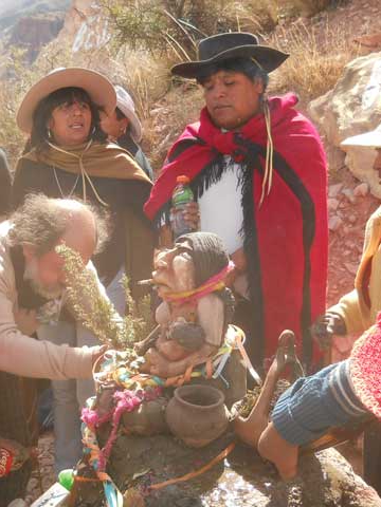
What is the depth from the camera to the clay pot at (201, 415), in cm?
173.3
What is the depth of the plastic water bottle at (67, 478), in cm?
202.0
